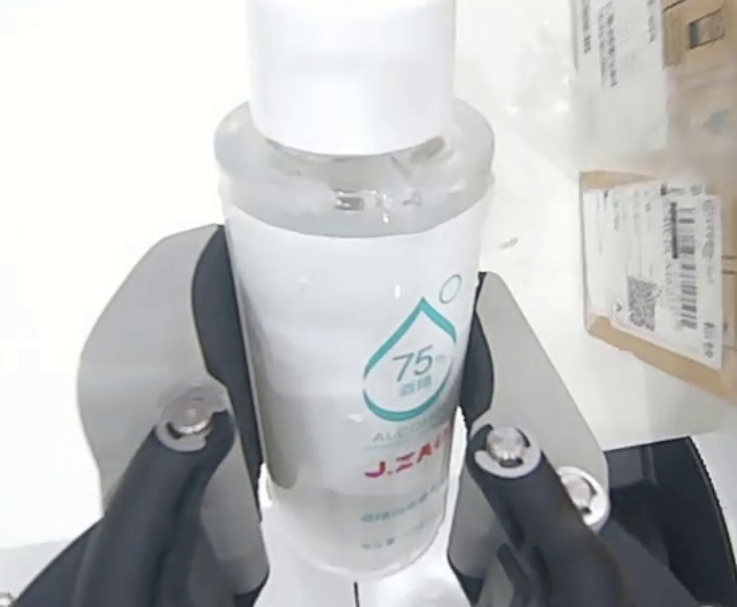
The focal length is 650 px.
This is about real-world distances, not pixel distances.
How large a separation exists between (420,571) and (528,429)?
705mm

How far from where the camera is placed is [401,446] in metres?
0.114

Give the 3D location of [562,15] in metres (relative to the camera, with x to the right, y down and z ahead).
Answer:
(0.117, -0.174, 0.382)

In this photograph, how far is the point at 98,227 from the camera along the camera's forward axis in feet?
1.244

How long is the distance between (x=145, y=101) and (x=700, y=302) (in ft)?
1.027

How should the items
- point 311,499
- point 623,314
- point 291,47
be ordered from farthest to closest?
1. point 623,314
2. point 311,499
3. point 291,47

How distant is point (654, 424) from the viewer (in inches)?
17.10

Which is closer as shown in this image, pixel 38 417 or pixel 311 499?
pixel 311 499

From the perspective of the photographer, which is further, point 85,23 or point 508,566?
point 85,23

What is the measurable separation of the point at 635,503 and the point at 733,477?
150mm

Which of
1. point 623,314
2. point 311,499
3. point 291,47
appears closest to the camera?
point 291,47

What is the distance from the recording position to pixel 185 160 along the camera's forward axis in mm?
377

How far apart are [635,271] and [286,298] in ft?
0.935

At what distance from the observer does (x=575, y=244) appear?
0.408 meters

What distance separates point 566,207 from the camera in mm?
403

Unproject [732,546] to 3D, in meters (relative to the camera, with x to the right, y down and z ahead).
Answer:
(0.434, 0.289, 0.759)

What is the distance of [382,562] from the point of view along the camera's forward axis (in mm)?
132

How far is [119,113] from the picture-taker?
36.9cm

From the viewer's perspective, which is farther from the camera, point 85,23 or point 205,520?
point 85,23

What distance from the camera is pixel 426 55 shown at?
8.1 centimetres

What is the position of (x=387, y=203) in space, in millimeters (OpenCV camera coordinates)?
(3, -14, 86)

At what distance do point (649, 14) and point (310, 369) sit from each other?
28.0 cm

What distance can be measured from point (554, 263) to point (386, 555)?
0.311 m
